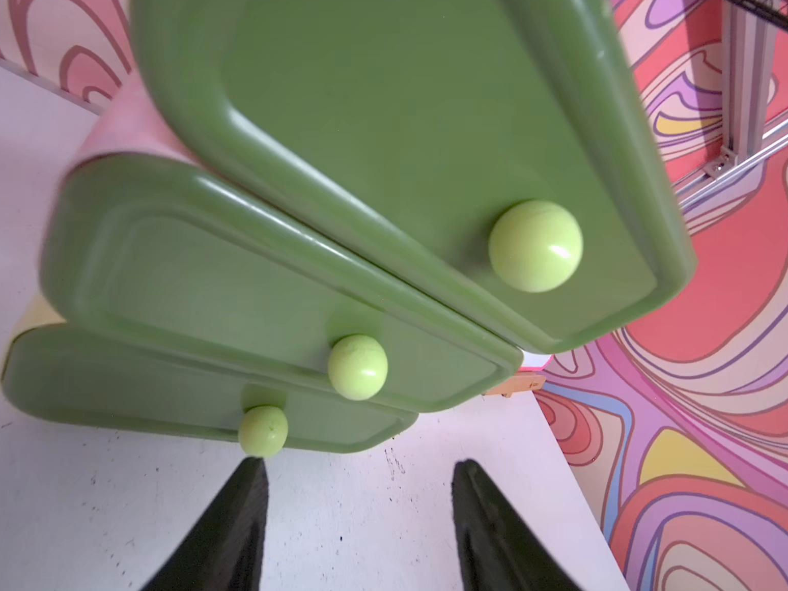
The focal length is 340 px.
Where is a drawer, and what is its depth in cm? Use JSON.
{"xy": [179, 268], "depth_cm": 9.2}
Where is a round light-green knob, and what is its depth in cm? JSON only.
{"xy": [535, 236], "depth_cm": 9.0}
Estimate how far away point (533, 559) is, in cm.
6.2
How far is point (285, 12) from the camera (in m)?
0.055
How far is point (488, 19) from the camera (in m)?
0.060
